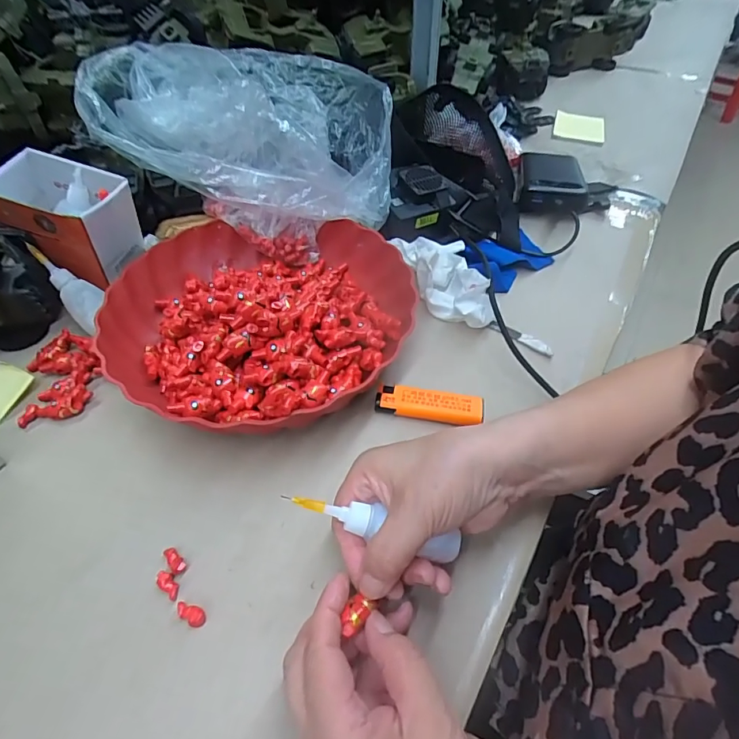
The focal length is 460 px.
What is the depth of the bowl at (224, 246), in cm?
38.3
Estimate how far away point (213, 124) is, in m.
0.402
